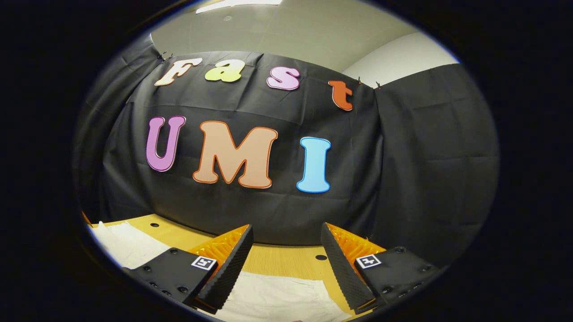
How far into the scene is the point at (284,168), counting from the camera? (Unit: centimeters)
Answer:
57.7
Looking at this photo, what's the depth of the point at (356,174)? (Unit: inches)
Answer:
26.8
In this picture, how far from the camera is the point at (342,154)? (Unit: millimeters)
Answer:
667
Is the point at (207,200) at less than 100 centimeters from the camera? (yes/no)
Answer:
Yes.
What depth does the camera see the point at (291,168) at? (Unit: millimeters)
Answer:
585
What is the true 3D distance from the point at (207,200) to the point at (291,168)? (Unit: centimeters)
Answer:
37.9
